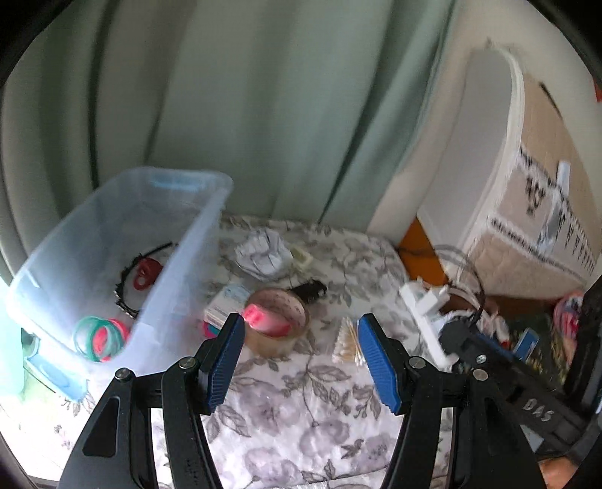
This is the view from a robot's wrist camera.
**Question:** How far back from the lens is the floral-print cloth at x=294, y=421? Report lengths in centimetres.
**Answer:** approx. 23.2 cm

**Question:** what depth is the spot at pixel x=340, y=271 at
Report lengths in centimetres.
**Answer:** approx. 44.6 cm

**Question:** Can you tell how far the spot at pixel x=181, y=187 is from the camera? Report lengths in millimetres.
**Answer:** approx. 313 mm

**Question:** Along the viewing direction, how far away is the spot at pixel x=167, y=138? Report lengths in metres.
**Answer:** approx. 0.333 m

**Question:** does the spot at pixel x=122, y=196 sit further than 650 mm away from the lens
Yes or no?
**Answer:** no

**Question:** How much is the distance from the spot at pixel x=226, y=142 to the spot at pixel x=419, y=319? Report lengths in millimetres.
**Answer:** approx. 471 mm

